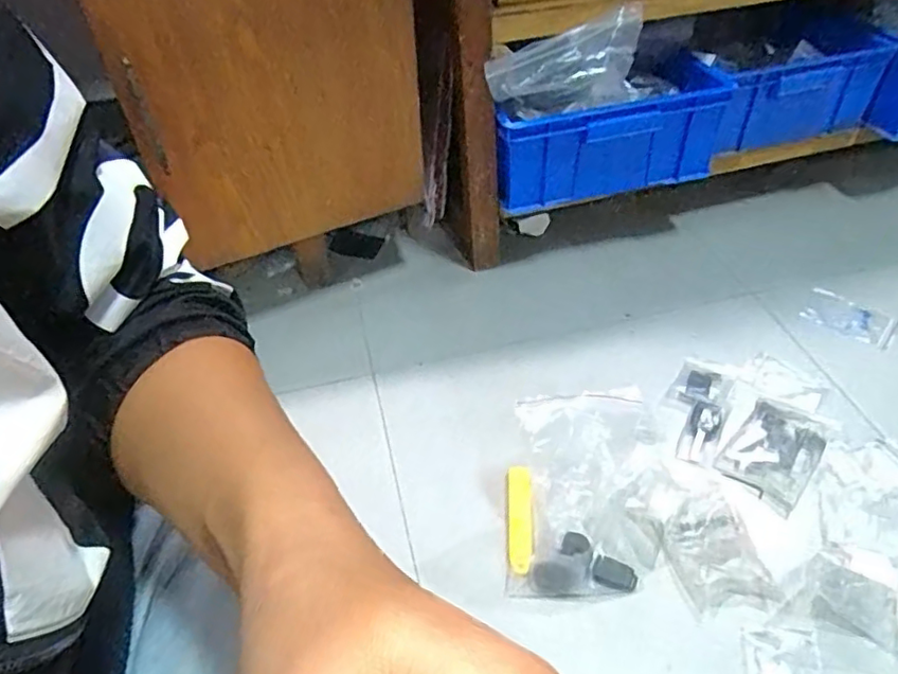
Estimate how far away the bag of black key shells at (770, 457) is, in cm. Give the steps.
Opposite edges: (812, 417), (759, 497)
Actual span ~ 11.4 cm
Span in pixels = sqrt((812 - 759)**2 + (497 - 417)**2) = 96 px
Focal length ~ 630 px
Distance = focal length * actual span / span in pixels = 630 * 11.4 / 96 = 74.8 cm
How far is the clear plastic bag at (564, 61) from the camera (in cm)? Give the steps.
Opposite edges: (486, 84), (643, 21)
Actual span ~ 22.2 cm
Span in pixels = sqrt((643 - 486)**2 + (84 - 21)**2) = 169 px
Distance = focal length * actual span / span in pixels = 630 * 22.2 / 169 = 82.8 cm
